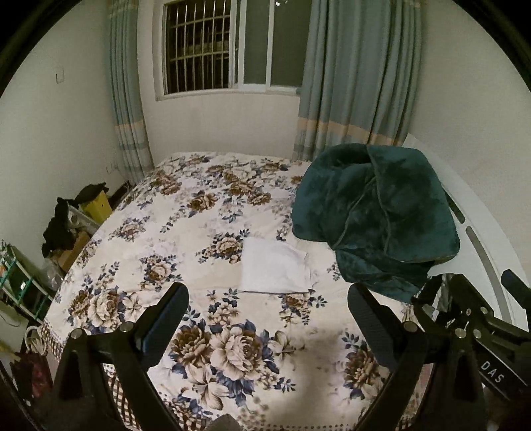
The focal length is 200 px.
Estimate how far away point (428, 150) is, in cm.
96.5
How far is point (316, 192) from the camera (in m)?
1.001
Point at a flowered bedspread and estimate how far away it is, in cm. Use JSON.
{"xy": [290, 361], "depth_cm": 55.8}
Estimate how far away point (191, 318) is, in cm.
64.4
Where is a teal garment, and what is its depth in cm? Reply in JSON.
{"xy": [377, 202], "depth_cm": 91.5}
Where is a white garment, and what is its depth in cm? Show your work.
Pixel: (273, 267)
Opposite edges: (241, 263), (309, 268)
Size in the image = √((309 − 241)² + (268 − 263)²) = 68 px
Physical size ≈ 28.9 cm
Depth = focal length × physical size ÷ size in the image = 200 × 28.9 ÷ 68 = 85.0 cm
